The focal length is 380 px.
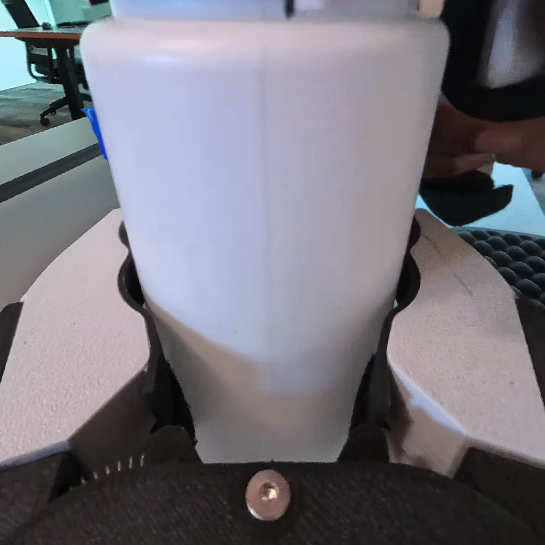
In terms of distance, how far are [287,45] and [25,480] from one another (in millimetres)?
72

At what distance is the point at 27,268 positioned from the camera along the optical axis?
321mm

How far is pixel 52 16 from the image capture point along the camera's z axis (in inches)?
181.99

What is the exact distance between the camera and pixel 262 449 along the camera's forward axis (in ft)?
0.341

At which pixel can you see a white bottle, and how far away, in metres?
(260,174), 0.058 metres

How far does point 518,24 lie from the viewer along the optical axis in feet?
0.202

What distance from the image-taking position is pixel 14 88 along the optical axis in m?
4.376

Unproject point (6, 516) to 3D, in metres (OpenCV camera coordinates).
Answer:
(-0.036, 0.032, 0.055)

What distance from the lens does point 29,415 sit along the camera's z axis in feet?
0.215

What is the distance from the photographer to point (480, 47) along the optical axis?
6.7 cm

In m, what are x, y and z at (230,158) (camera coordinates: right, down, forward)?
(-0.006, -0.018, 0.057)

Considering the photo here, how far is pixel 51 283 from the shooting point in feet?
0.298
